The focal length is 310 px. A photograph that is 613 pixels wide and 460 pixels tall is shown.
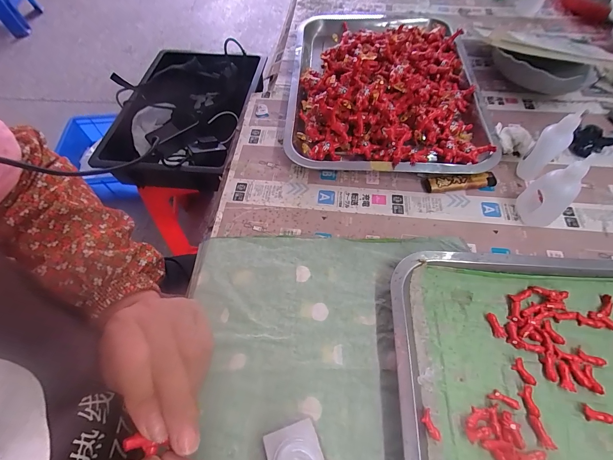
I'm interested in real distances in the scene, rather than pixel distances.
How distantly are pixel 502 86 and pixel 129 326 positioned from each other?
554mm

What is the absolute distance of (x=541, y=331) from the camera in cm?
27.9

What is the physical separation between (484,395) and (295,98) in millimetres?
393

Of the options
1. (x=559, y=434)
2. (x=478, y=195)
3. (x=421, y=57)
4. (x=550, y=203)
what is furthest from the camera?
(x=421, y=57)

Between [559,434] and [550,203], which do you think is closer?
[559,434]

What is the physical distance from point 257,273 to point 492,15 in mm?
630

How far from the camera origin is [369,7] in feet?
1.98

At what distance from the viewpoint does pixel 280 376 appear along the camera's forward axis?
27.1cm

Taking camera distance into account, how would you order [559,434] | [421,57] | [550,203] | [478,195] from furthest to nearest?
[421,57]
[478,195]
[550,203]
[559,434]

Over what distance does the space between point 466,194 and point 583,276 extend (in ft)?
0.43

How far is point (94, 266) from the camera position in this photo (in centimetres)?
28.4

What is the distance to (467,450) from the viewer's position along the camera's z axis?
0.787 ft

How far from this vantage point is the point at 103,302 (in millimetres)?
280

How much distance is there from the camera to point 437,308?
0.29 m

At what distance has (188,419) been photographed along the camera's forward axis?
195mm

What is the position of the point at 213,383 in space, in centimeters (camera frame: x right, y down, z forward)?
(-8.1, 13.4, 26.7)

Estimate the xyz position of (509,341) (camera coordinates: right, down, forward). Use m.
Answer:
(0.183, 0.100, 0.279)

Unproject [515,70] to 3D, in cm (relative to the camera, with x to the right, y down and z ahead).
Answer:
(27.4, -20.9, 40.2)

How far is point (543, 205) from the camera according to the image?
0.32 meters

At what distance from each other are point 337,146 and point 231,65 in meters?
0.58

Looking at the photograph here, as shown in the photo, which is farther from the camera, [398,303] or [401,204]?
[401,204]

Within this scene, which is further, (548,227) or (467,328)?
(548,227)

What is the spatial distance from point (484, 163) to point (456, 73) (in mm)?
172
